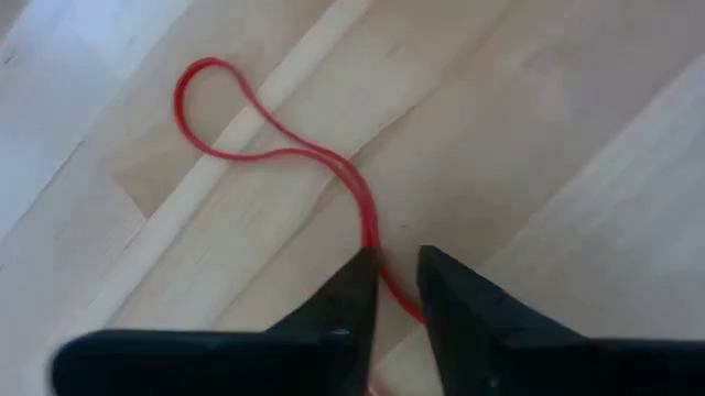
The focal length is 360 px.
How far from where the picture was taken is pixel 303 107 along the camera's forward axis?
0.374 ft

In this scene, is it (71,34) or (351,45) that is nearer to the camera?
(351,45)

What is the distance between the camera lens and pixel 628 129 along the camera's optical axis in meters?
0.093

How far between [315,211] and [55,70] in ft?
0.396

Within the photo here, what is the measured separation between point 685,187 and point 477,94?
5.7 cm

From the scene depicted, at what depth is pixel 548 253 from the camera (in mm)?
96

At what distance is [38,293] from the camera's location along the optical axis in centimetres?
13.8

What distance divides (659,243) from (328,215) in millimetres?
89

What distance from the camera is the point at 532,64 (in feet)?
0.323

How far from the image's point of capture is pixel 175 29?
4.95 inches

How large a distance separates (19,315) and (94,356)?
15.3 cm

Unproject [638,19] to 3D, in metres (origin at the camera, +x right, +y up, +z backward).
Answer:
(0.074, 0.048, -0.093)

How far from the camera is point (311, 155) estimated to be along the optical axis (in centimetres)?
11.3

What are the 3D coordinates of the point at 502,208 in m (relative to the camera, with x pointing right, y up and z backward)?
(0.041, -0.002, -0.099)

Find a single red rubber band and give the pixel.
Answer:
(238,154)

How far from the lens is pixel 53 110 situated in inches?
5.43

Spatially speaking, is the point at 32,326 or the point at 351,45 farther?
the point at 32,326

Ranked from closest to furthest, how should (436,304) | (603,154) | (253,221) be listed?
(436,304), (603,154), (253,221)
